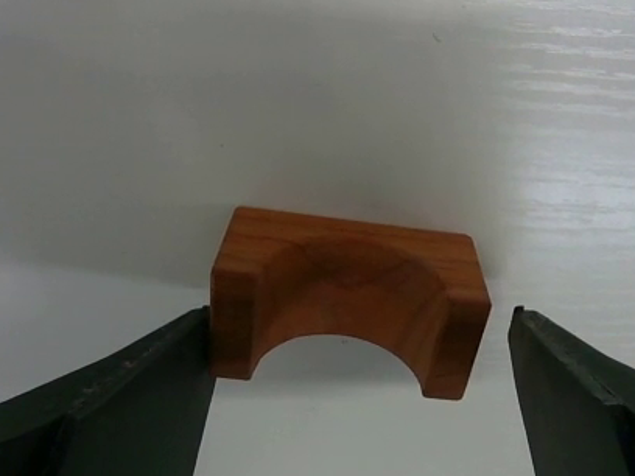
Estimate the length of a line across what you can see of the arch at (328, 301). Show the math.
Physical span ≈ 5.9 cm
Endpoints: (211, 290), (485, 317)
Apparent span = √((485 − 211)² + (317 − 290)²) = 275 px
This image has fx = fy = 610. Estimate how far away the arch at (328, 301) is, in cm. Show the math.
Depth = focal length × physical span ÷ apparent span = 610 × 5.9 ÷ 275 = 13.1 cm
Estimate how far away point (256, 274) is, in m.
0.13
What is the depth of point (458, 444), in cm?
19.3
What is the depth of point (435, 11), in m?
0.12
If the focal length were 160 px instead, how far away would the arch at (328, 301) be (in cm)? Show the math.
Depth = focal length × physical span ÷ apparent span = 160 × 5.9 ÷ 275 = 3.4 cm
